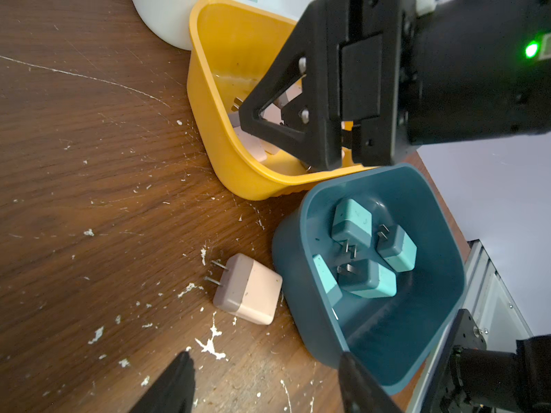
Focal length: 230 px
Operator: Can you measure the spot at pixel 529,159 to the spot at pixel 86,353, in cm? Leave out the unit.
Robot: 65.4
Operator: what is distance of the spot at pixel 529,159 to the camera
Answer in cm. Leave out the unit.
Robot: 43.5
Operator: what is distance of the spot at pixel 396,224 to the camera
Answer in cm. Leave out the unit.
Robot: 30.8
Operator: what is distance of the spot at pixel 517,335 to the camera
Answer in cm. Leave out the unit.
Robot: 47.1
